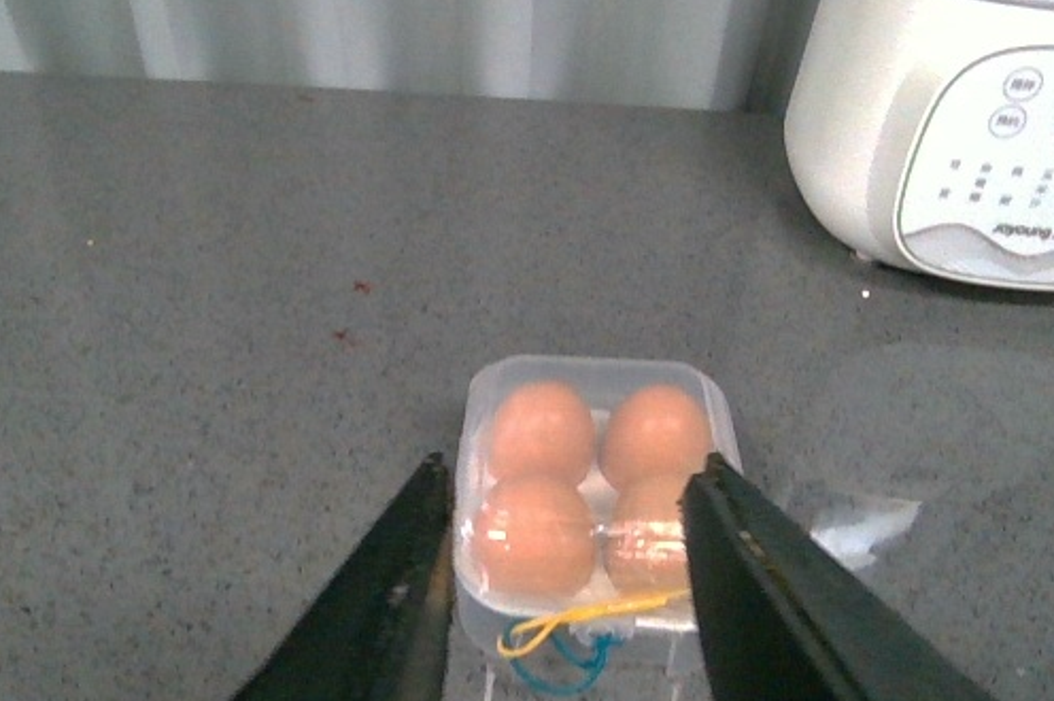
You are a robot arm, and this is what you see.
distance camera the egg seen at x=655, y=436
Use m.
The camera is 0.305 metres from the egg seen at x=655, y=436.

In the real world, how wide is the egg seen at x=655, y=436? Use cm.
Somewhere near 3.9 centimetres.

